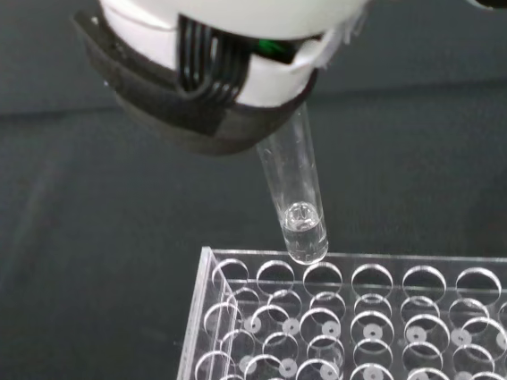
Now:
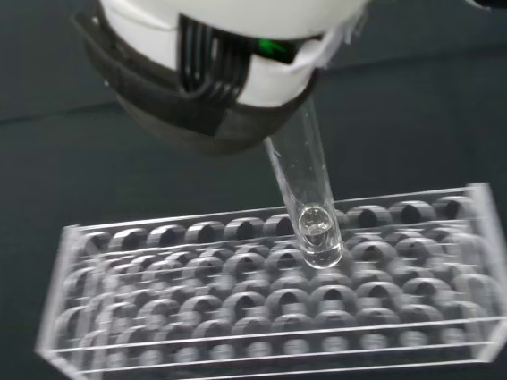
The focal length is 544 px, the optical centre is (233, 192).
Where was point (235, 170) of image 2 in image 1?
[385, 193]
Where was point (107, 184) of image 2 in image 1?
[232, 192]
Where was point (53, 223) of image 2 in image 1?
[170, 230]
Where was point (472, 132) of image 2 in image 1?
out of view
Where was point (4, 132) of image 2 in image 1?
[120, 121]
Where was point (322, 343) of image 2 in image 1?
out of view
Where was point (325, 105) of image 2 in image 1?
[500, 124]
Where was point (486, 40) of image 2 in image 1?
out of view
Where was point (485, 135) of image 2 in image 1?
out of view
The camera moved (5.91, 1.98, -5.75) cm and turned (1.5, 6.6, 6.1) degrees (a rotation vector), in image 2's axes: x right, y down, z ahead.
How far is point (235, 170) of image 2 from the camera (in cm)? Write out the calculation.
In image 1: (385, 193)
Lens distortion: small
Corrected for the turn = (385, 193) rotated by (-1.5, -6.6, -6.1) degrees = (319, 195)
Disparity in x = 319 - 235 = 84 px
Pixels from centre = 319 - 233 = 86 px
Depth = (focal length × move right - pixels from centre × move ahead) / disparity = (544 × 5.91 - 86 × (-5.75)) / 84 = (3215.04 - (-494.5)) / 84 = 3709.54 / 84 = 44.2 cm
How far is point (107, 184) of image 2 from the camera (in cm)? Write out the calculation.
In image 1: (232, 192)
Lens distortion: small
Corrected for the turn = (232, 192) rotated by (-1.5, -6.6, -6.1) degrees = (170, 210)
Disparity in x = 170 - 107 = 63 px
Pixels from centre = 170 - 233 = -63 px
Depth = (focal length × move right - pixels from centre × move ahead) / disparity = (544 × 5.91 - (-63) × (-5.75)) / 63 = (3215.04 - 362.25) / 63 = 2852.79 / 63 = 45.3 cm
